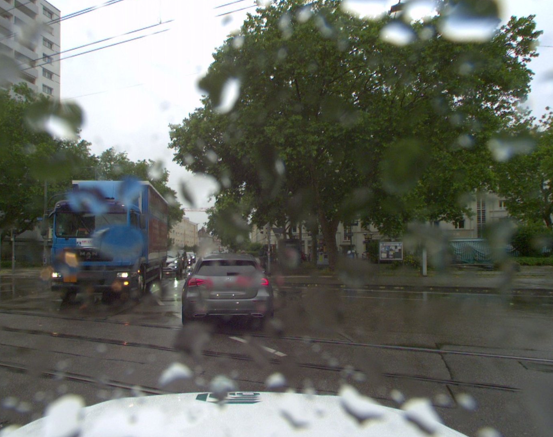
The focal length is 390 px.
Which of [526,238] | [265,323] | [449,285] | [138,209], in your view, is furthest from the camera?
[526,238]

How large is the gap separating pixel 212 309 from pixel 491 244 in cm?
4085

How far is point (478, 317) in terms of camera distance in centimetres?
920

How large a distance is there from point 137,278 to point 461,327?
8.23 meters

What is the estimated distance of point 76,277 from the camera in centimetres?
1011

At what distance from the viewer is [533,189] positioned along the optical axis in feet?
167

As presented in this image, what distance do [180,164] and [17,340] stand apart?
2271 centimetres

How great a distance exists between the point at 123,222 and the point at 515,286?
16223 millimetres

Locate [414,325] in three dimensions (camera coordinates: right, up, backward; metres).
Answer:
(2.60, -2.07, -7.91)

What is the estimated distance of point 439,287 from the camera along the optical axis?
1797cm

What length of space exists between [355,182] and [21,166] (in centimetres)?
3220

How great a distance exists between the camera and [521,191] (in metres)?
52.5

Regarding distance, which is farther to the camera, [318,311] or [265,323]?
[318,311]

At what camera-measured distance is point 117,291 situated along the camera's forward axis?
1033cm

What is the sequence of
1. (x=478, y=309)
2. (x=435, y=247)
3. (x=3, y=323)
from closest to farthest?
1. (x=3, y=323)
2. (x=478, y=309)
3. (x=435, y=247)

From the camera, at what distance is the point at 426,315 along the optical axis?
935 centimetres

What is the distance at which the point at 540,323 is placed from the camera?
8.71 meters

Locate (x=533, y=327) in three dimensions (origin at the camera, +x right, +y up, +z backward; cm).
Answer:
(476, -206, -804)

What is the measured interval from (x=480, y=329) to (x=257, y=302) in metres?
4.17

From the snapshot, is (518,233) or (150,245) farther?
(518,233)

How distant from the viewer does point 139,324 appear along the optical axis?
24.4 ft

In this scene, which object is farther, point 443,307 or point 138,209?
point 138,209

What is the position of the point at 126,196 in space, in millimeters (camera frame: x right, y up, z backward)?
(-4764, 678, -11795)
